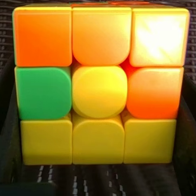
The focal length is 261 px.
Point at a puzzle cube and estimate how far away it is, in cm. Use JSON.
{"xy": [98, 81], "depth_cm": 9.3}
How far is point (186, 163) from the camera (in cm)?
8.9
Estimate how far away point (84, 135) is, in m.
0.098
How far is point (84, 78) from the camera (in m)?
0.092
